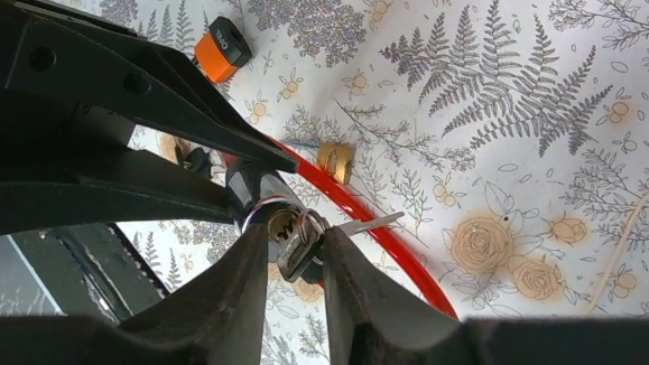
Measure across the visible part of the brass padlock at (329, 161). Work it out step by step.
True span: about 3.0 cm
Edge pixels: (316, 159), (352, 165)
Span in pixels = sqrt((352 - 316)^2 + (165 - 159)^2) = 36 px
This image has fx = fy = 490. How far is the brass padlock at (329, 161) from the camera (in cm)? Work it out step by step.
Distance from the camera = focal length * true span / span in pixels = 490 * 3.0 / 36 = 40.8 cm
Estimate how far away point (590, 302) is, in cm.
31.0
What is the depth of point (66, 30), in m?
0.138
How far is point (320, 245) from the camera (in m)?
0.163
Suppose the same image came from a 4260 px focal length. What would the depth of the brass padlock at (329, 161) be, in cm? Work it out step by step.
Distance from the camera = focal length * true span / span in pixels = 4260 * 3.0 / 36 = 355.0 cm
